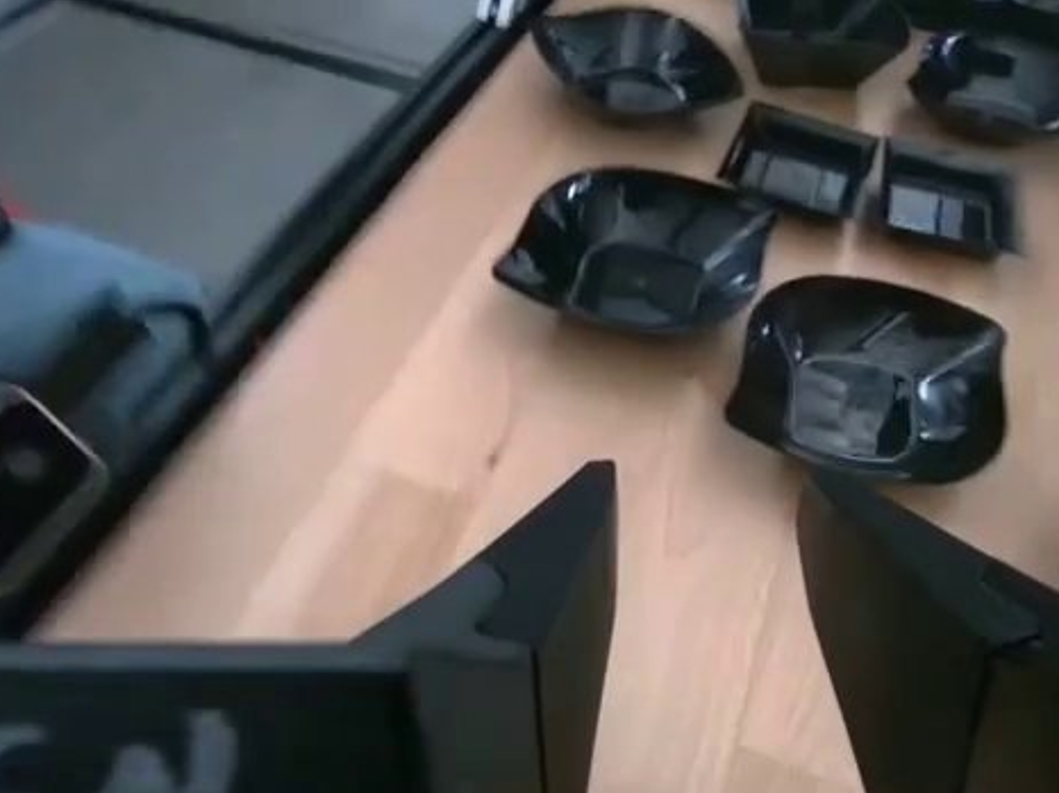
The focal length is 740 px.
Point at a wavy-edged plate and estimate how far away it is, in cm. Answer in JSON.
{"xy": [866, 373], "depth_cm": 26.2}
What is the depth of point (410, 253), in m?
0.308
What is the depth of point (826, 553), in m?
0.094
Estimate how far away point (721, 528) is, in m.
0.241
